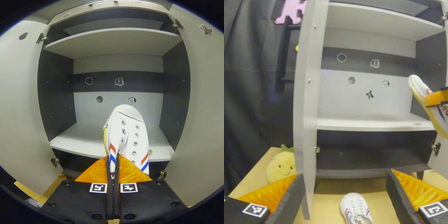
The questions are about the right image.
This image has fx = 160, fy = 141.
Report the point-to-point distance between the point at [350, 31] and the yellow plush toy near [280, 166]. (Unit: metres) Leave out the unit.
0.771

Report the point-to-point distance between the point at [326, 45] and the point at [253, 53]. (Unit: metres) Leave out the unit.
0.460

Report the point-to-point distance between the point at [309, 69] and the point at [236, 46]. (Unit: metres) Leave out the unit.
0.853

